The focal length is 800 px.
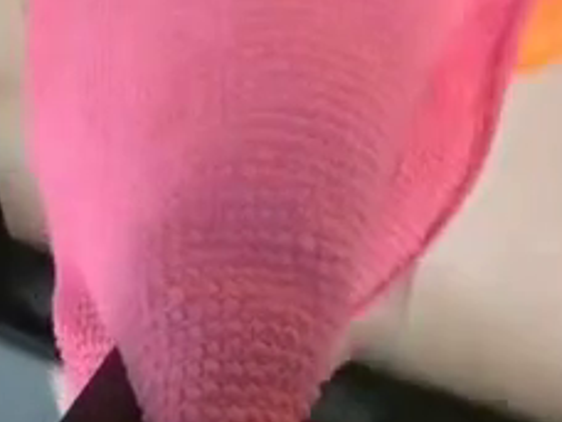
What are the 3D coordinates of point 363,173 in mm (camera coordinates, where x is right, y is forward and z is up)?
(9, 98, 4)

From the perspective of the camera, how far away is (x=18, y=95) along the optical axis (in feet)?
1.02

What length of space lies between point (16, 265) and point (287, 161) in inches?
12.12

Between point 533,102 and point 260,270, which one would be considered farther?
point 533,102

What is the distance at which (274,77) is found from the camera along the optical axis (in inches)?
3.83

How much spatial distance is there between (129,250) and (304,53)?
3.3 cm

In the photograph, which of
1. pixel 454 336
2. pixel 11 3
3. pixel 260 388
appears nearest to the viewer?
pixel 260 388

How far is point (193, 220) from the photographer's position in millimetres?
88

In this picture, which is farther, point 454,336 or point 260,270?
point 454,336

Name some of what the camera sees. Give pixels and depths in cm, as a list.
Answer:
- pink towel [284,109]: 9.6 cm

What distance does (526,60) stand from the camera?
203 millimetres

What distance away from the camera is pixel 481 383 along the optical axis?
0.32 m

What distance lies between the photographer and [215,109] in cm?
9.5

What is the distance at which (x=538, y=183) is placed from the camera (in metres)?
0.26

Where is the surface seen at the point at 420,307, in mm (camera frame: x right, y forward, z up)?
(49, 308, -36)

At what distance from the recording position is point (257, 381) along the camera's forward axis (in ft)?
0.27
